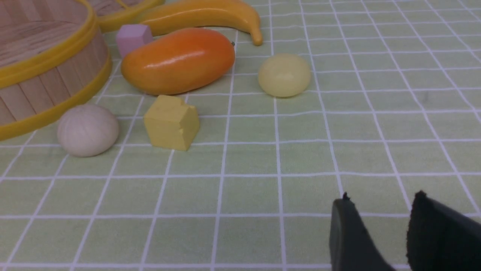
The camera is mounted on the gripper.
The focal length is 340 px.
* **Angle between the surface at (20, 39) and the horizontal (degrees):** 1
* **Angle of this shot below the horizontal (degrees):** 42
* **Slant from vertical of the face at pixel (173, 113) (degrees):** 90
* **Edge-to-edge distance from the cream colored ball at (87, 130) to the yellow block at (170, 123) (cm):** 2.9
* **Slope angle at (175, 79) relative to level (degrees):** 87
